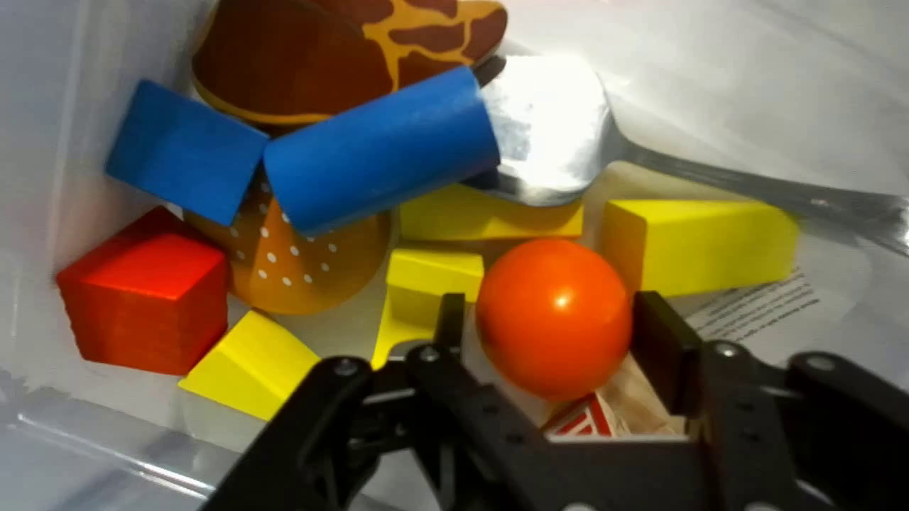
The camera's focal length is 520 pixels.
- False or true: from the camera, it is false that the red block near <143, 289> is right of the orange ball?
= true
- Which of the red block near <143, 289> or the blue cylinder near <405, 144> could be slid right, as the camera sees it, without getting any closer to the other?
= the blue cylinder
- To shift a digital zoom from framing the blue cylinder near <405, 144> to framing the orange ball, which horizontal direction must the view pan in the image, left or right?
= right
